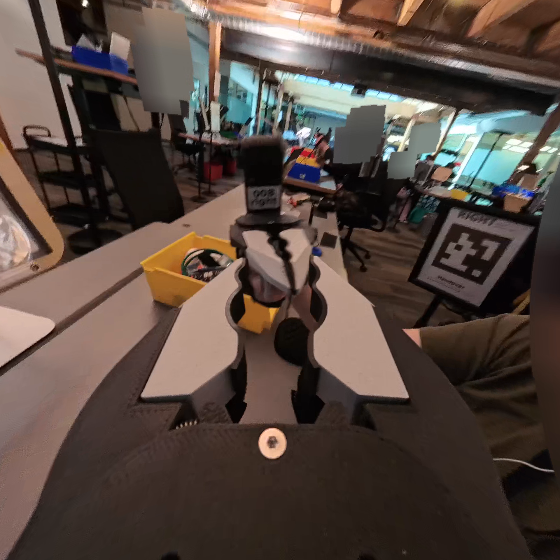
Q: What distance is point [457, 53] from the camera at?
A) 283.6 inches
B) 100.6 inches
C) 168.9 inches
D) 59.9 inches
A: C)
Q: Which one is more in the foreground, point [96, 457] or point [497, 416]?
A) point [497, 416]
B) point [96, 457]
A: B)
Q: Distance of point [301, 277] from the lens?
A) 3.5 inches
B) 7.0 inches
C) 14.2 inches
D) 1.7 inches
A: B)
Q: Along the viewing direction, how far away is point [130, 87]?
A) 76.8 inches
B) 163.2 inches
A: A)
Q: Please report the distance between the lens and point [19, 491].
A) 10.1 inches
B) 4.8 inches
C) 2.2 inches
A: A)
Q: Looking at this photo, what's the depth of point [69, 160]?
A) 284.8 inches
B) 144.5 inches
A: B)
Q: For the log: distance between point [96, 457] and point [301, 277]?
A) 8.7 inches
B) 3.7 inches
C) 5.7 inches
A: C)
Q: how far point [457, 53] from point [69, 160]
A) 125.6 inches
B) 273.0 inches
A: B)
